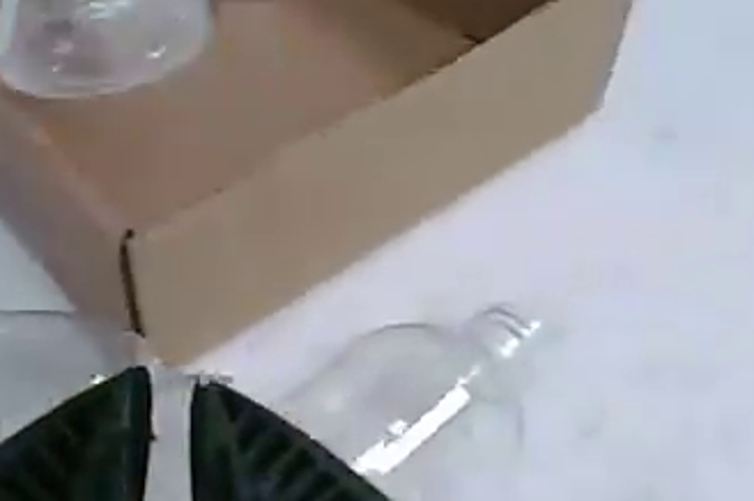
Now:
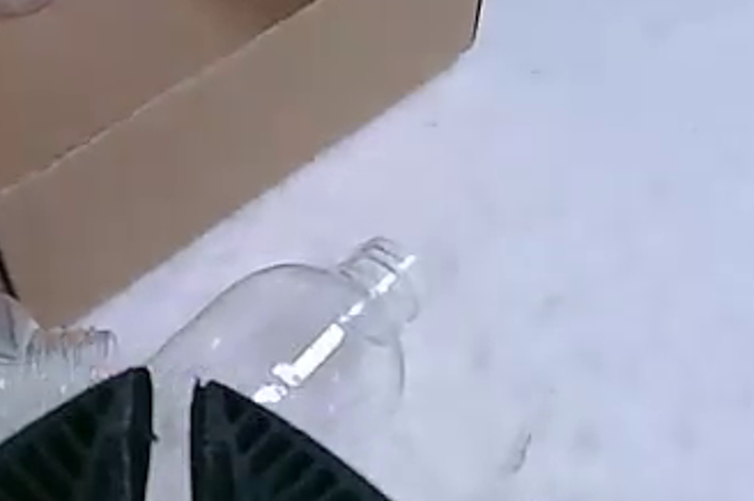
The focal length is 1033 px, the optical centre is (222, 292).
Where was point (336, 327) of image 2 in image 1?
[460, 390]
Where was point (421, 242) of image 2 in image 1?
[542, 302]
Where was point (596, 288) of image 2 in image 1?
[719, 365]
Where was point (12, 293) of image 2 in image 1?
[140, 331]
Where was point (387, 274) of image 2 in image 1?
[511, 338]
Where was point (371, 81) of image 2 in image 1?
[501, 139]
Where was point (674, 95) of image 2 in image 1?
out of view
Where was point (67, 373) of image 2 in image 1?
hidden
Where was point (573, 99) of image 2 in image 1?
[705, 169]
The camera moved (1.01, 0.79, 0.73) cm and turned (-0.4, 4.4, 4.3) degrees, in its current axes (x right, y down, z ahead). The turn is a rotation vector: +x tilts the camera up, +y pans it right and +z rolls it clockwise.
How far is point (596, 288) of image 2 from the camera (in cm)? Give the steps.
Same point in image 1: (719, 365)
Lens distortion: small
Without the rotation = (719, 365) rotated by (0.4, -4.4, -4.3) degrees = (628, 322)
Disparity in y = 322 - 288 = 34 px
Pixels from centre = 322 - 292 = 30 px
Depth = (focal length * move down - pixels from centre * move ahead) / disparity = (1033 * 0.79 - 30 * 0.73) / 34 = (816.07 - 21.9) / 34 = 794.17 / 34 = 23.4 cm
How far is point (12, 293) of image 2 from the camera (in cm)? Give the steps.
Same point in image 1: (140, 331)
Lens distortion: small
Without the rotation = (140, 331) rotated by (0.4, -4.4, -4.3) degrees = (63, 333)
Disparity in x = 63 - 12 = 51 px
Pixels from centre = 63 - 222 = -159 px
Depth = (focal length * move right - pixels from centre * move ahead) / disparity = (1033 * 1.01 - (-159) * 0.73) / 51 = (1043.33 - (-116.07)) / 51 = 1159.4 / 51 = 22.7 cm
